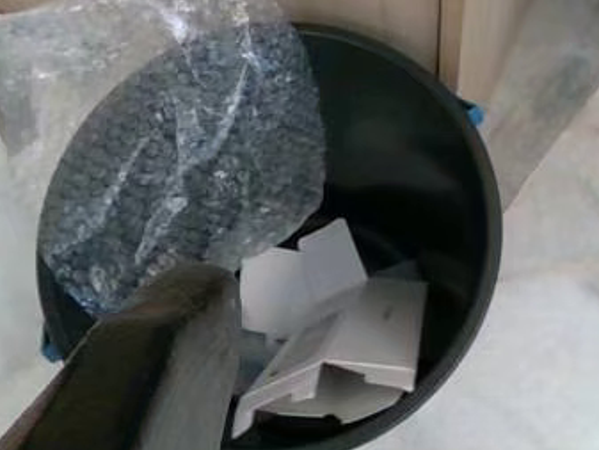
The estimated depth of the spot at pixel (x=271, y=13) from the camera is 463 millimetres.
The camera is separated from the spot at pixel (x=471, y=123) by 430 millimetres.
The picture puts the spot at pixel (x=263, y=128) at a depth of 506 millimetres.
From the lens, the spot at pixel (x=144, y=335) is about 75 millimetres away.
